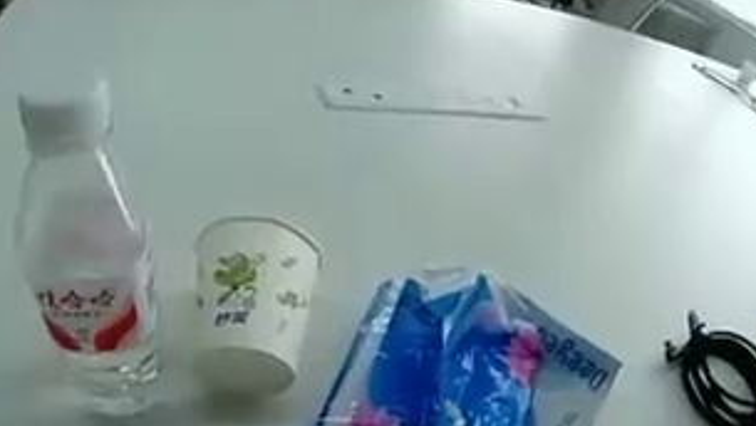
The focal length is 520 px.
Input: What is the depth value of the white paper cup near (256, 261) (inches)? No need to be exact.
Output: 10 in
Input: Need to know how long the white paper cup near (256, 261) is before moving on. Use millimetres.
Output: 92 mm
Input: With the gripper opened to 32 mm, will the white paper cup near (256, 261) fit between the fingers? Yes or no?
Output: No
